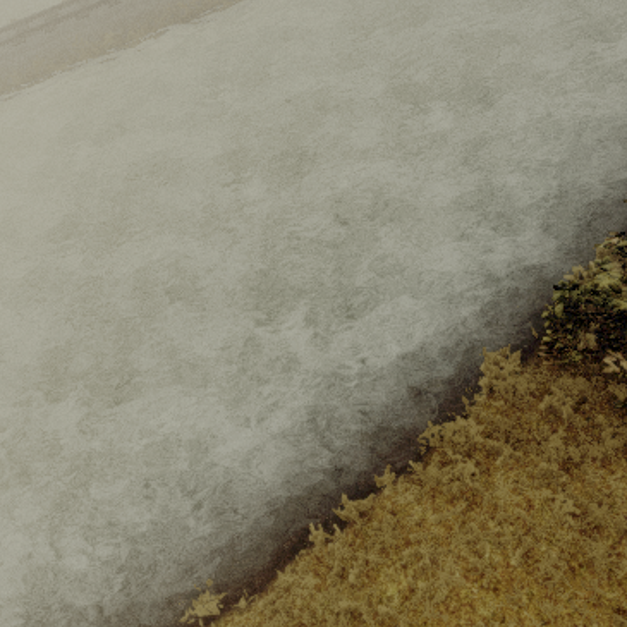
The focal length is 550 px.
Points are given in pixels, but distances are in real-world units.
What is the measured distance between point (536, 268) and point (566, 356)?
239cm

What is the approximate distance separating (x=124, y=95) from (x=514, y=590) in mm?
19911

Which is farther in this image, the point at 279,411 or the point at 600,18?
the point at 600,18

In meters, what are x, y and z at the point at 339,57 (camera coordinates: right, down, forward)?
(0.82, -8.05, 17.88)

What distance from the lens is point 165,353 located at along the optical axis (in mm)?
11901

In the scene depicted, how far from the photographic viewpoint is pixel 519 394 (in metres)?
8.47

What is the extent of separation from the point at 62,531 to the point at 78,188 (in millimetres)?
11080

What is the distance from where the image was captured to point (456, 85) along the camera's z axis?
15.2 metres

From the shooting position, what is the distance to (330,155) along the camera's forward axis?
14.8m

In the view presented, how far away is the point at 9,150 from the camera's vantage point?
20215 mm

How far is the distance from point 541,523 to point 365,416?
323cm

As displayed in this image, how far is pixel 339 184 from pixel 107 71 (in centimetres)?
1342

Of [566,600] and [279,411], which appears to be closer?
[566,600]

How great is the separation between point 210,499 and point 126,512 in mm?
1621

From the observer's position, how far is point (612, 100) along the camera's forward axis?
13.0 metres

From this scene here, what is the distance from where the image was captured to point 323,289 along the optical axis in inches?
465

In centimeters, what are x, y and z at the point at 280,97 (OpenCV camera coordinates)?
(-100, -661, 1733)

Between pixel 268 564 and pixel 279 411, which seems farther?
pixel 279 411

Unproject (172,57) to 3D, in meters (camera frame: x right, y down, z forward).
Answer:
(-5.27, -9.51, 21.17)

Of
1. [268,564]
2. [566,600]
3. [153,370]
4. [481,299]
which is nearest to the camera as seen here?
[566,600]

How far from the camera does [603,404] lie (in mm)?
8461

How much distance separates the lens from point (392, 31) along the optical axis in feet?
58.9

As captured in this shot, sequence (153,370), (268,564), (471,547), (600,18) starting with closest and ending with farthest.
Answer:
(471,547), (268,564), (153,370), (600,18)
